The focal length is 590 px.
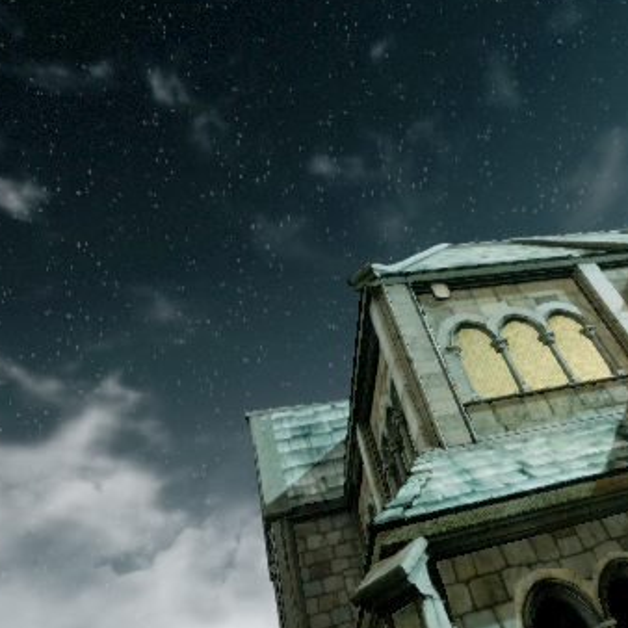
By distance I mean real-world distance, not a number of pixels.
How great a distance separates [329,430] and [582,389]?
1246 cm

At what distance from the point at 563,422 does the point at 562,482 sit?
2.11 m

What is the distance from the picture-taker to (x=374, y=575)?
21.2 feet

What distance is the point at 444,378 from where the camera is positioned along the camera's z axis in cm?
990

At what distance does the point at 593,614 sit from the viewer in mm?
6369

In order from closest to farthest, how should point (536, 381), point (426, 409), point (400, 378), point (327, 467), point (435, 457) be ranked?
point (435, 457)
point (426, 409)
point (400, 378)
point (327, 467)
point (536, 381)

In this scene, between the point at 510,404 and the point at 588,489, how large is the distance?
108 inches

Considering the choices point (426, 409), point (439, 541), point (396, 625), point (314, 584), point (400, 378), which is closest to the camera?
point (396, 625)

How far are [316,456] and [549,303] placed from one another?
36.1ft

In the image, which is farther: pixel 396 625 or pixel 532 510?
pixel 532 510

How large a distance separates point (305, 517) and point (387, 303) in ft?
29.8

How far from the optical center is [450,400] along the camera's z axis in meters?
9.57

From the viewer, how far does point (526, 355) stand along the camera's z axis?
24.3 meters

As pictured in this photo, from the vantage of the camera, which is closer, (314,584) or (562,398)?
(562,398)

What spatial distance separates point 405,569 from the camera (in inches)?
238

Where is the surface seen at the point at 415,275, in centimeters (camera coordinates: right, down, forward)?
(210, -75, 1172)

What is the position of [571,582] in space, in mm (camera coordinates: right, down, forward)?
(3017, 3141, 6563)

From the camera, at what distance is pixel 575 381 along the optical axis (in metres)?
9.96

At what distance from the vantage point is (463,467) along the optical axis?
8.13 meters

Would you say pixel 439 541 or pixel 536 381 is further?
pixel 536 381

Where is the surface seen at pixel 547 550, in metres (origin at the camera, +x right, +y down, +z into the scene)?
(2.83, 2.86, 6.82)

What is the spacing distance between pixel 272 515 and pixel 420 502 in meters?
11.1

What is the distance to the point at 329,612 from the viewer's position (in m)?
15.9
